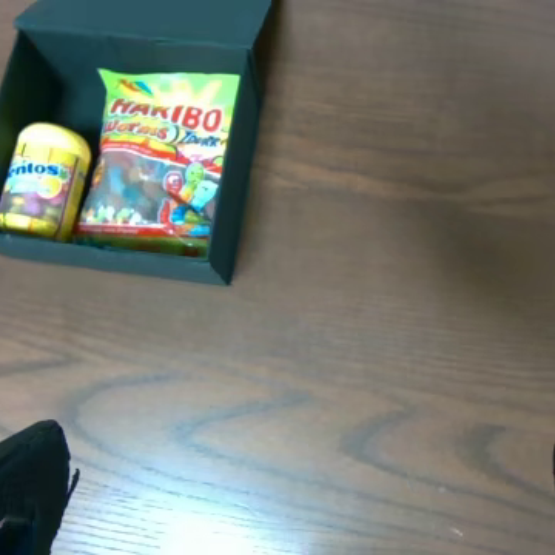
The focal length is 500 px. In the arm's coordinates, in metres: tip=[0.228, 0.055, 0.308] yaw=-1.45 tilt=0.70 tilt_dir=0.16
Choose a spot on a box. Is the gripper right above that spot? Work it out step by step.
Box: at (80, 36)
Going straight down, the gripper lands at: (316, 427)
Error right in the picture: about -0.194 m
Error up in the picture: about 0.305 m
Picture right, in the arm's axes = (cos(yaw), sin(yaw)) = (cos(-1.45), sin(-1.45)) = (0.121, -0.993)
Picture up, in the arm's axes = (-sin(yaw), cos(yaw)) = (0.993, 0.121)
Move = error right * picture right + error up * picture up = -0.194 * (0.121, -0.993) + 0.305 * (0.993, 0.121) = (0.279, 0.230) m
Target = tip + move = (0.228, 0.055) + (0.279, 0.230) = (0.507, 0.285) m
Length of the move = sqrt(0.279^2 + 0.230^2) = 0.362 m
Lined up (within 0.02 m)? 0.362 >= 0.02, so no
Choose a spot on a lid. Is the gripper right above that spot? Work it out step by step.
Lid: at (213, 28)
Going straight down, the gripper lands at: (316, 427)
Error right in the picture: about -0.085 m
Error up in the picture: about 0.313 m
Picture right, in the arm's axes = (cos(yaw), sin(yaw)) = (cos(-1.45), sin(-1.45)) = (0.121, -0.993)
Picture up, in the arm's axes = (-sin(yaw), cos(yaw)) = (0.993, 0.121)
Move = error right * picture right + error up * picture up = -0.085 * (0.121, -0.993) + 0.313 * (0.993, 0.121) = (0.301, 0.122) m
Target = tip + move = (0.228, 0.055) + (0.301, 0.122) = (0.529, 0.177) m
Length of the move = sqrt(0.301^2 + 0.122^2) = 0.325 m
Lined up (within 0.02 m)? 0.325 >= 0.02, so no
